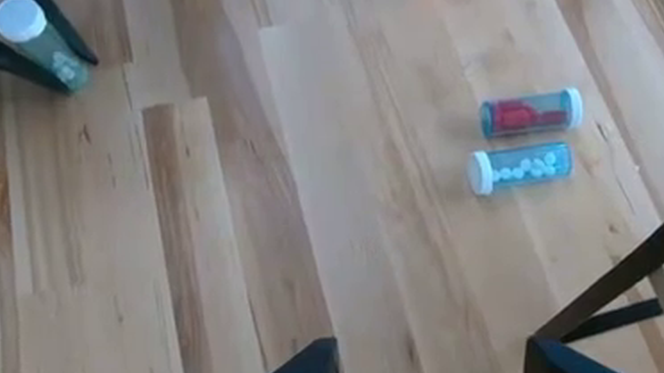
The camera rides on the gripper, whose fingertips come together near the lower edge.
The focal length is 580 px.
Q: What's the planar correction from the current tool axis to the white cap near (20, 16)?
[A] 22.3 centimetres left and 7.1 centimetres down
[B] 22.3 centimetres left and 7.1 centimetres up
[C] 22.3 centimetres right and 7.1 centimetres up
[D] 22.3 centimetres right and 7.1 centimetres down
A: [B] 22.3 centimetres left and 7.1 centimetres up
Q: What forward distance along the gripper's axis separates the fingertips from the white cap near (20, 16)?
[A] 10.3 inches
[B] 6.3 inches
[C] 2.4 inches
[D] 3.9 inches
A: [A] 10.3 inches
